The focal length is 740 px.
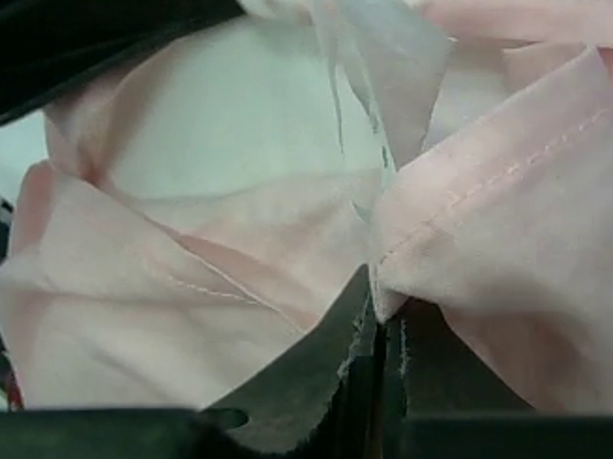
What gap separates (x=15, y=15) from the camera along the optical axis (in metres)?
0.170

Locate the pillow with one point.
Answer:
(244, 130)

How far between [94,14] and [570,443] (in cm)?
16.2

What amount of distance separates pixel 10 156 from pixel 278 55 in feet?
1.766

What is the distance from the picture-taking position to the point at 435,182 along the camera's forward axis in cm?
11.1

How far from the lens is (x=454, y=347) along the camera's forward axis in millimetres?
99

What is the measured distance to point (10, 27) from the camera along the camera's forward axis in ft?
0.565

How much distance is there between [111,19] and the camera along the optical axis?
0.175m

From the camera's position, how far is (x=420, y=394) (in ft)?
0.276

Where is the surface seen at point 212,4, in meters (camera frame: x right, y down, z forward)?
(-0.021, -0.051, 0.172)

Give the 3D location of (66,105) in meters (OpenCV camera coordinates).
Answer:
(-0.061, -0.033, 0.203)

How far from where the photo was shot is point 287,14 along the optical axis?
0.550 ft

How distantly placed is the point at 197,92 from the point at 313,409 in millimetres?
128

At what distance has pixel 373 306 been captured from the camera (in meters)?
0.118
